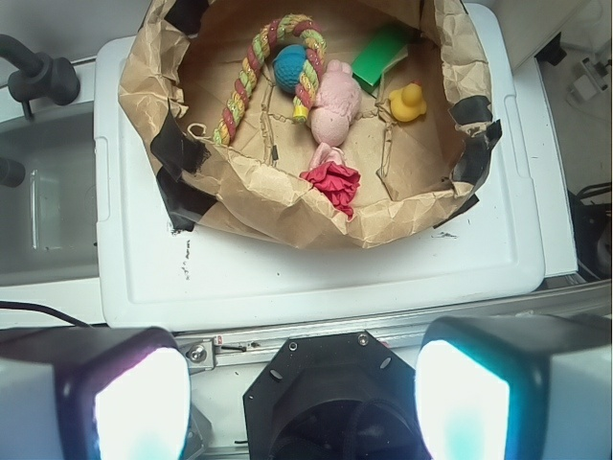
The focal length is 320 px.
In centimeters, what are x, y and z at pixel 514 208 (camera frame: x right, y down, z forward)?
(20.5, -2.4, 27.9)

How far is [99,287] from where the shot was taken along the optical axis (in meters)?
0.296

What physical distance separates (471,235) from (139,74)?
29.1 cm

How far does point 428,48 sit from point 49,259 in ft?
1.380

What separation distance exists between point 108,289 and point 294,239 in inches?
7.91

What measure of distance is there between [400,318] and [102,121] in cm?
33.9

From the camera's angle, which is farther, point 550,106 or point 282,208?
point 550,106

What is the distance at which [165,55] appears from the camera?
20.6 centimetres

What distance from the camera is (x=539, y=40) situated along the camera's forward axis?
244 millimetres

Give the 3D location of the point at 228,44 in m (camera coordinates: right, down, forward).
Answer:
(-0.061, -0.185, 0.299)

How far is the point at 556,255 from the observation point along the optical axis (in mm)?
275

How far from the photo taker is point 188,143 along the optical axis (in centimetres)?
17.7

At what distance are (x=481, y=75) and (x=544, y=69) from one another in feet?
0.596

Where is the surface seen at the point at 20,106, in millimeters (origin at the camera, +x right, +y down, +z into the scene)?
(-297, -140, 316)

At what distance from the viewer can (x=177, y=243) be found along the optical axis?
0.289m

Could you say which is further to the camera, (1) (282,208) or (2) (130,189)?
(2) (130,189)

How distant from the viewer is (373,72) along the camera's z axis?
0.922 feet

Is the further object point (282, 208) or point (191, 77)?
point (191, 77)

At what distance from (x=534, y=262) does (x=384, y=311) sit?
0.480 feet

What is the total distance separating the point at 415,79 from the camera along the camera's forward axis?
0.957 ft

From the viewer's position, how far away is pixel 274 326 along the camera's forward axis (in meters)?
0.279
